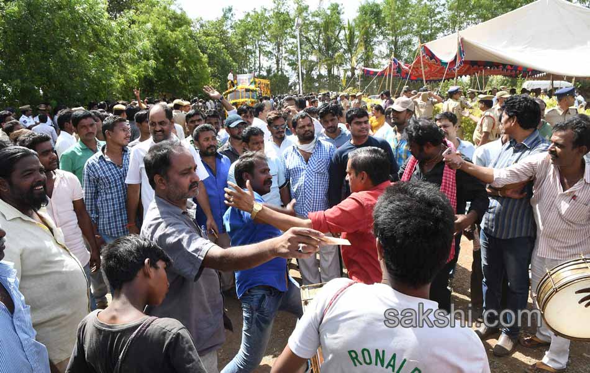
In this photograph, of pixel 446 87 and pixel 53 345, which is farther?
pixel 446 87

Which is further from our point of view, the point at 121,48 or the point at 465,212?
the point at 121,48

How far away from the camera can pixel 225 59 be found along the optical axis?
120 feet

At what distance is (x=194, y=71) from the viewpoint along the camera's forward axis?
2569 centimetres

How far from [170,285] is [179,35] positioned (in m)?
25.4

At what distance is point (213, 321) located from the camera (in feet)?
7.32

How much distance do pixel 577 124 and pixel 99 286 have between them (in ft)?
15.3

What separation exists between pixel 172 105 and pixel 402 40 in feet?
146

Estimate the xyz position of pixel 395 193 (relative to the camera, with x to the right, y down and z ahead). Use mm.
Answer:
(390, 25, 1533)

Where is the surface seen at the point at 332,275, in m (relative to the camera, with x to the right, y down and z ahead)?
(0.41, 0.98, 4.37)

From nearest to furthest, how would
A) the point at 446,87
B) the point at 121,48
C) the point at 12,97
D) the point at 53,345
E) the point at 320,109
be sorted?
the point at 53,345, the point at 320,109, the point at 12,97, the point at 121,48, the point at 446,87

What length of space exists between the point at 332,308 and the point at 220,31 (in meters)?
48.7

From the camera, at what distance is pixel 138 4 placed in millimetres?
27922

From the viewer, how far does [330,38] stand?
47781 millimetres

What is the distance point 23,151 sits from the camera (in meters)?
2.30

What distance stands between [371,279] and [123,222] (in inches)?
106

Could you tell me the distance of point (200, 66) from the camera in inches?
1030

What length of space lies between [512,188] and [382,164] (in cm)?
122

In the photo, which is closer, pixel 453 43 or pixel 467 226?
pixel 467 226

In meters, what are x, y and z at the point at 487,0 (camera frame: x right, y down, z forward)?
(19.29, -18.67, 39.81)

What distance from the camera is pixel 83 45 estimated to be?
533 inches

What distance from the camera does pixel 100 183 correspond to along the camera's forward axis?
12.9 feet

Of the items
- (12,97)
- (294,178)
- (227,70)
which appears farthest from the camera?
(227,70)
